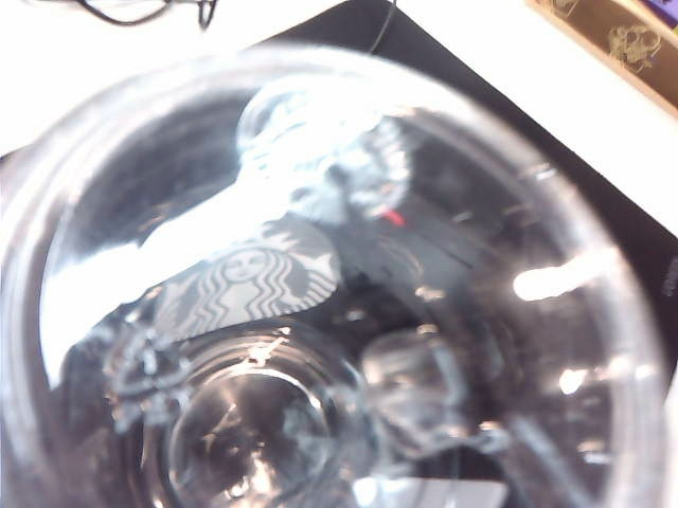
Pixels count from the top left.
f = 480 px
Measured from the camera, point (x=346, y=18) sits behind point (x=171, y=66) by 7 cm.
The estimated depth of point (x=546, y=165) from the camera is 31 cm.
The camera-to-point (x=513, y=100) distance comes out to 34 cm.
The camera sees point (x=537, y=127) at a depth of 33 cm.
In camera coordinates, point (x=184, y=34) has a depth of 26 cm.
